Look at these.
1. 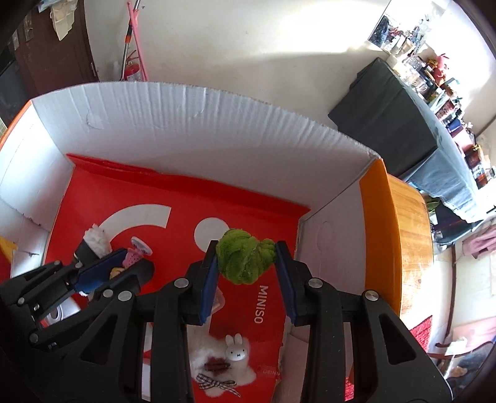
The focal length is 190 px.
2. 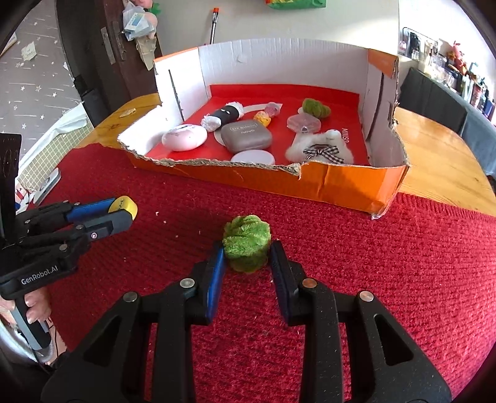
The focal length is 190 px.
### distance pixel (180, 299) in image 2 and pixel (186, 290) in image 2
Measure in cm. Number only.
0.6

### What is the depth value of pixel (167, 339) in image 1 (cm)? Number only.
4.5

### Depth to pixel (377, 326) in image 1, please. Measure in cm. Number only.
5.0

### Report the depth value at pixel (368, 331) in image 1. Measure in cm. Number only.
5.2

